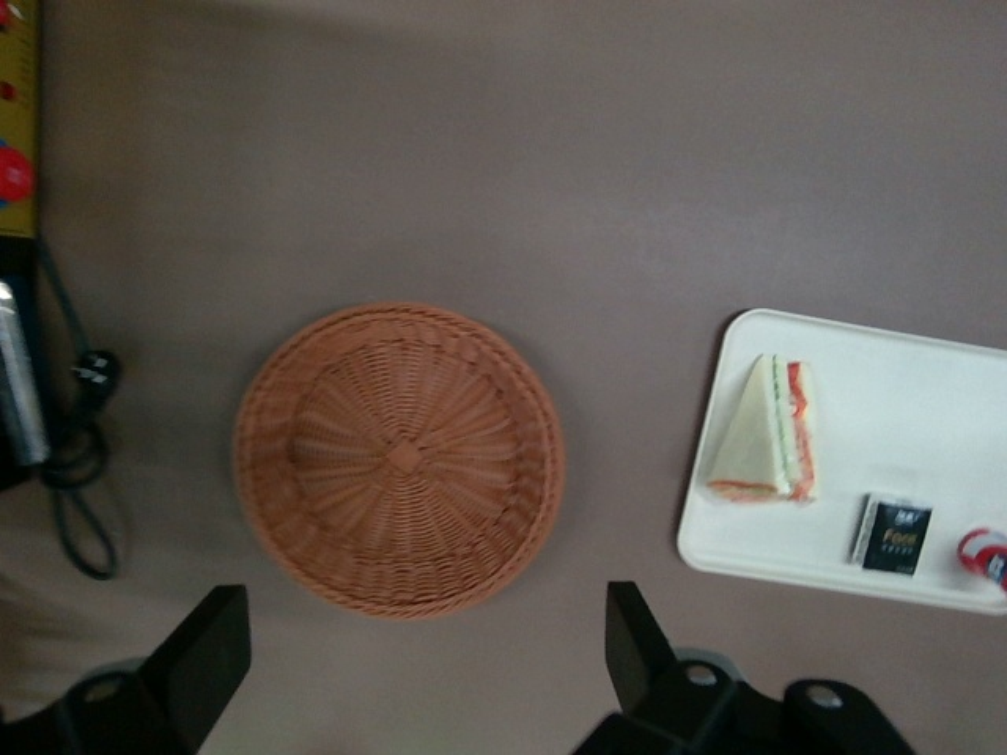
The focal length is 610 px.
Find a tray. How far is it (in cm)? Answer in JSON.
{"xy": [910, 405], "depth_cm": 59.3}
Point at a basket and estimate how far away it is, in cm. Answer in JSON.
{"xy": [400, 460], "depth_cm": 57.9}
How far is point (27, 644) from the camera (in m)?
0.627
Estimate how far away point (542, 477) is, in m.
0.551
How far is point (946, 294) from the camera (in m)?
0.576
